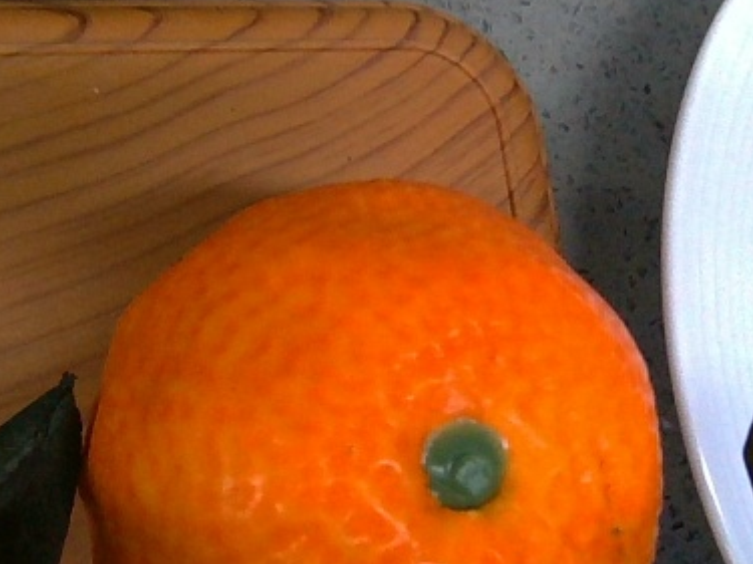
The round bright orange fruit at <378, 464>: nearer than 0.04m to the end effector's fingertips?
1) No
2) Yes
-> 2
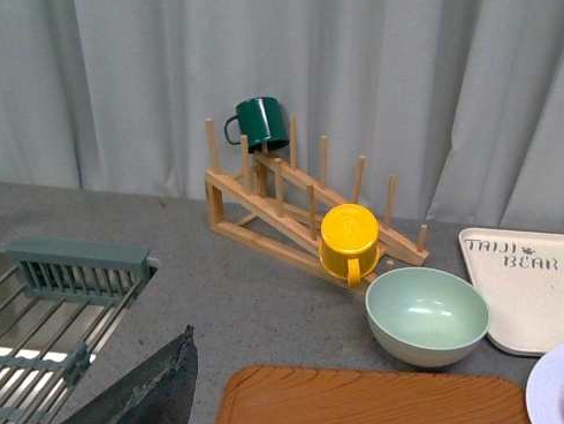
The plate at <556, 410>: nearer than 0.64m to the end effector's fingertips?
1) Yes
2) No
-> 1
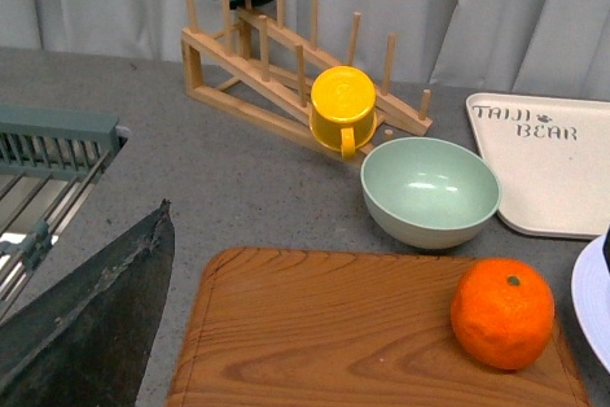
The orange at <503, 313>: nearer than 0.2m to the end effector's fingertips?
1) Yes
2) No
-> 2
